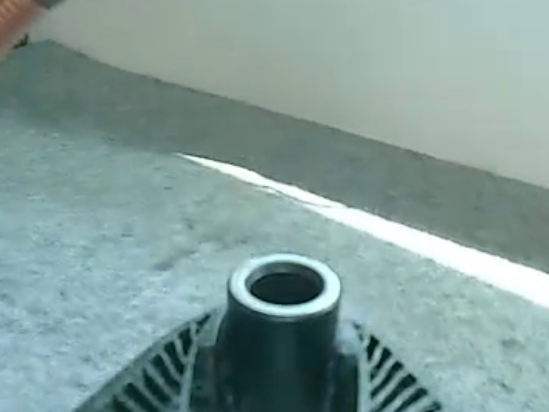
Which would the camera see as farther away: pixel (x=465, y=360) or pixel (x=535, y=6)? Pixel (x=535, y=6).
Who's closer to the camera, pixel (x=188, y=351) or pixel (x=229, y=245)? Pixel (x=188, y=351).
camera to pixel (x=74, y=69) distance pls Roughly 68.4 centimeters.
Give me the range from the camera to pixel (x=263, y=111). Roughly 59.6 centimeters.
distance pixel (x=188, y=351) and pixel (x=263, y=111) Roughly 49.4 centimeters.
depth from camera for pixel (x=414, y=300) Roughly 36.4 centimeters.
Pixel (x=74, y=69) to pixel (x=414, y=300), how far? Roughly 45.5 centimeters.
